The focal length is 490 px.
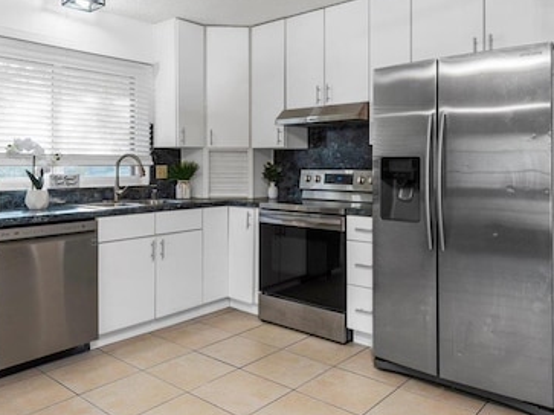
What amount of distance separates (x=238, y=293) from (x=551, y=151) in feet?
8.51

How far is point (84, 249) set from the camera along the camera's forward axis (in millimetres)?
3099

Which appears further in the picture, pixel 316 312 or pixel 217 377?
pixel 316 312

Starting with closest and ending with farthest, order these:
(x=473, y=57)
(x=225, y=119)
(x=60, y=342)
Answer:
1. (x=473, y=57)
2. (x=60, y=342)
3. (x=225, y=119)

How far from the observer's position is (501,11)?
9.69 ft

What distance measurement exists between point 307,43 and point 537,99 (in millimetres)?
1997

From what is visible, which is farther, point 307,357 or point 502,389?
point 307,357

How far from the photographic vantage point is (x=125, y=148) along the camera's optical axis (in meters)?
4.08

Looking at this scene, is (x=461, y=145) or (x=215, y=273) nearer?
(x=461, y=145)

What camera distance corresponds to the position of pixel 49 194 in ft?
11.6

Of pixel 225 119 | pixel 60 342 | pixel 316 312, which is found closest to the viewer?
pixel 60 342

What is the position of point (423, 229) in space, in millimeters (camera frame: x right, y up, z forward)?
(813, -115, 2792)

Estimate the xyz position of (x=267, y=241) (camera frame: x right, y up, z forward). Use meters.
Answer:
(-0.08, -0.26, 3.87)

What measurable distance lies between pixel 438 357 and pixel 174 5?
3051 millimetres

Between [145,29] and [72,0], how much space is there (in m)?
0.94

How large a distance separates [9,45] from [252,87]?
6.45 feet

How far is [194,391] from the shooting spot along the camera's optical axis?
2747mm

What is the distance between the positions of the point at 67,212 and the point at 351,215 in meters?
1.88

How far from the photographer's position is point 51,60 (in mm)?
3500

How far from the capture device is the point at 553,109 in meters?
2.39

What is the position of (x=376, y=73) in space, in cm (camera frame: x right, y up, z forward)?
(59, 81, 291)

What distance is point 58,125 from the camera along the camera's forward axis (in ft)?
11.8

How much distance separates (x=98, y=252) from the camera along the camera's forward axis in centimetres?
320
